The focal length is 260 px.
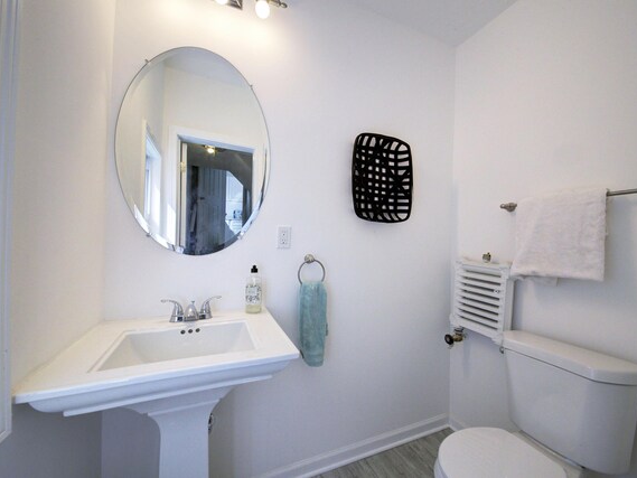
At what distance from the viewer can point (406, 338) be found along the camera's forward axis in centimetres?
156

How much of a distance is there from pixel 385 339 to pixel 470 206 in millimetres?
968

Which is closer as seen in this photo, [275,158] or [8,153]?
[8,153]

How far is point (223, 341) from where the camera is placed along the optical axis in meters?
1.04

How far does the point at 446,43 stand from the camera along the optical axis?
1.66 meters

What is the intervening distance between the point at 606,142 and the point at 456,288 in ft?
3.02

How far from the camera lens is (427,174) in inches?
63.5

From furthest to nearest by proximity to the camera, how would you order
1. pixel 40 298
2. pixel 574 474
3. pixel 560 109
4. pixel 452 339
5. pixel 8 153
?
pixel 452 339
pixel 560 109
pixel 574 474
pixel 40 298
pixel 8 153

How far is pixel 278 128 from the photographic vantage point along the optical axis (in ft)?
4.11

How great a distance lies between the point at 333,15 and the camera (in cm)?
136

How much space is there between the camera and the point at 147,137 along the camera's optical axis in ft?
3.56

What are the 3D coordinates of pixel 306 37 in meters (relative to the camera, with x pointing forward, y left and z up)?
(1.31, 0.06, 1.03)

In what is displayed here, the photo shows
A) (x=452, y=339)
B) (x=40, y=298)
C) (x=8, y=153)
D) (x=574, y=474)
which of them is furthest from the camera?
(x=452, y=339)

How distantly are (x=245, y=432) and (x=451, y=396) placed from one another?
4.32ft

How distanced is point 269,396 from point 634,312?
153 centimetres

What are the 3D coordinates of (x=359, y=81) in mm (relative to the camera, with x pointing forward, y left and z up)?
(1426, -233, 881)

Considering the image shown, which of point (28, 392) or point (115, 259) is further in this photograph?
point (115, 259)

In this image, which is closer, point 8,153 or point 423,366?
point 8,153

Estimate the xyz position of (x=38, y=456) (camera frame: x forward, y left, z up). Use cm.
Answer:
(68, 74, -58)

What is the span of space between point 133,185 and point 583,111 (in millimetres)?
1947

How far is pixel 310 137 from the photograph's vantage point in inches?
51.8

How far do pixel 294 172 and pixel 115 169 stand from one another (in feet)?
2.43

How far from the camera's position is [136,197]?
3.47 feet
